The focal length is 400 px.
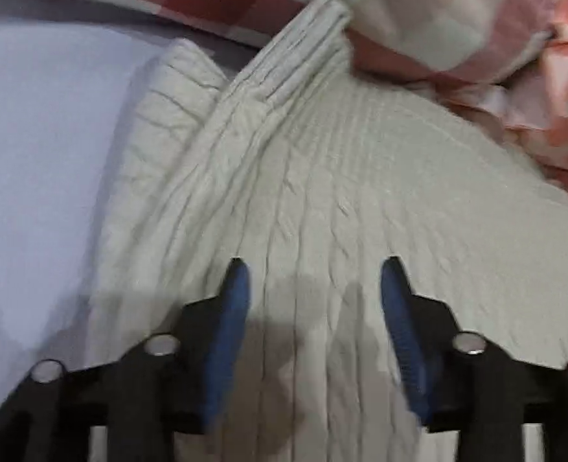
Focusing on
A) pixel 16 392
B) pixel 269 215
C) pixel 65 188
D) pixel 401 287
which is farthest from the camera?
pixel 269 215

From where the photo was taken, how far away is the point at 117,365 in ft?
0.25

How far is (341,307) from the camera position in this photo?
0.15 metres

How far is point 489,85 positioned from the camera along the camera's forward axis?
0.720 feet

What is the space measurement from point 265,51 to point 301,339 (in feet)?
0.36

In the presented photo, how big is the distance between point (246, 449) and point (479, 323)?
0.14m

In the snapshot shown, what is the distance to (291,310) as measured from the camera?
0.471 ft

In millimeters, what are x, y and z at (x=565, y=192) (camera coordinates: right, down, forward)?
(265, -28, 307)

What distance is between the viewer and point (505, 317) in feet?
0.66

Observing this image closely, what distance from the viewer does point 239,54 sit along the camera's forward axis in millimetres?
176

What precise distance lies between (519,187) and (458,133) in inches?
3.04

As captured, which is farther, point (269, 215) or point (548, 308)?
point (548, 308)

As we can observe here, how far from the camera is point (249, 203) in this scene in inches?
5.87

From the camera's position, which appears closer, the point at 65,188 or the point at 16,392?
the point at 16,392

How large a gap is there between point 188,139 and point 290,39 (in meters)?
0.06

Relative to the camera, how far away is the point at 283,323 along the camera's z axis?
14.0 cm

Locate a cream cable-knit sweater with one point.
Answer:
(351, 203)

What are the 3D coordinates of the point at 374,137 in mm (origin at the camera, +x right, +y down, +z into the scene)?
(46, -47, 195)
